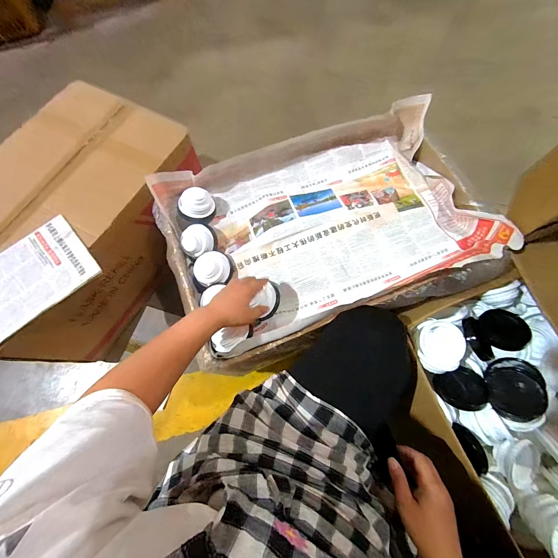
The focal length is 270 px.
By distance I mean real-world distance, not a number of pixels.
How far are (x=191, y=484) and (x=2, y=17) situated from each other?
197.3 cm

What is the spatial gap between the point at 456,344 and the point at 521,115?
147.4 cm

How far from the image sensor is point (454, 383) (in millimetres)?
512

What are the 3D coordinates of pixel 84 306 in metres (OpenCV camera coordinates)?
(-0.478, 0.067, 0.675)

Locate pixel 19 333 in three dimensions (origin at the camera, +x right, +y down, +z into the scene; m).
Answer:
(-0.515, 0.107, 0.551)

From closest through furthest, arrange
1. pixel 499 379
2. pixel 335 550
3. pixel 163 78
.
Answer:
pixel 335 550 → pixel 499 379 → pixel 163 78

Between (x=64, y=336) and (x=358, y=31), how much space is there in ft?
5.81

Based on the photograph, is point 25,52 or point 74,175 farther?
point 25,52

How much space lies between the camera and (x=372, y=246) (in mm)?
622

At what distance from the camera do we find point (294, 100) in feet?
4.04

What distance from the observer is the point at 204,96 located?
4.349 feet

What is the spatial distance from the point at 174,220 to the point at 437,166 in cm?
66.0

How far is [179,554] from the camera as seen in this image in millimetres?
182

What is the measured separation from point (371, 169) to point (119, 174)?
682mm

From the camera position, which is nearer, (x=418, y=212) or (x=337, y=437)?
(x=337, y=437)

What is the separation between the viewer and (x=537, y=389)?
464mm

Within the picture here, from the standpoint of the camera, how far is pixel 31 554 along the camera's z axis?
0.14 meters

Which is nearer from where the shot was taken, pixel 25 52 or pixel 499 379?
pixel 499 379

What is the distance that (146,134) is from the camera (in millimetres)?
753

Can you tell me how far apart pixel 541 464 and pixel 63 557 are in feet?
2.29

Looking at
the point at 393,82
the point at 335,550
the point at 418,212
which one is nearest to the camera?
the point at 335,550

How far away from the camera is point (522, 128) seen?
4.210 feet

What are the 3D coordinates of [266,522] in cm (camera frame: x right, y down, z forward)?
(-1.2, 23.1, 25.8)
